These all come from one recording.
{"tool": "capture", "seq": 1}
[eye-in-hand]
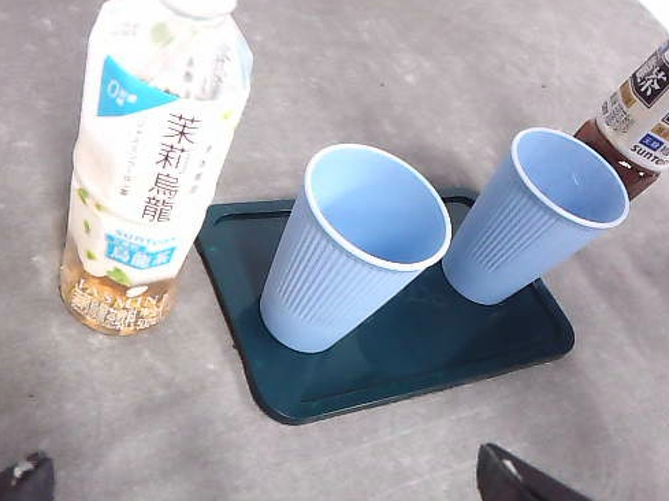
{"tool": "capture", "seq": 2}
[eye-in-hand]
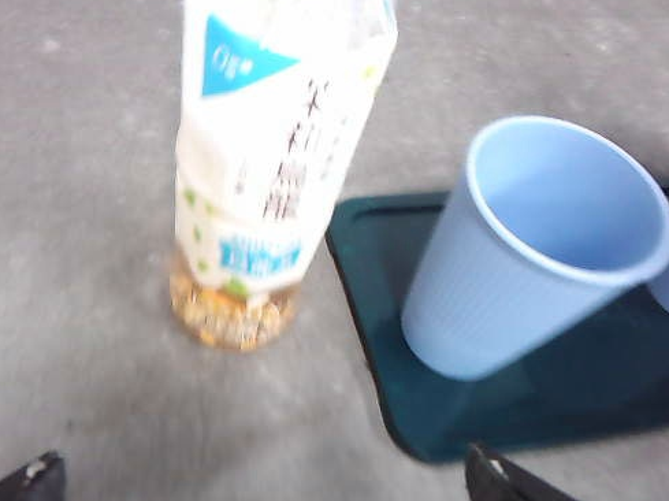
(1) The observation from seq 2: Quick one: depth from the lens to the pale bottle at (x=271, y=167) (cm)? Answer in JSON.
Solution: {"estimate_cm": 20.5}
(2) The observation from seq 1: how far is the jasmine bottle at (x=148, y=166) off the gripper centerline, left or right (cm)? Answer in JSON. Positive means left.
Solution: {"left_cm": 4.9}
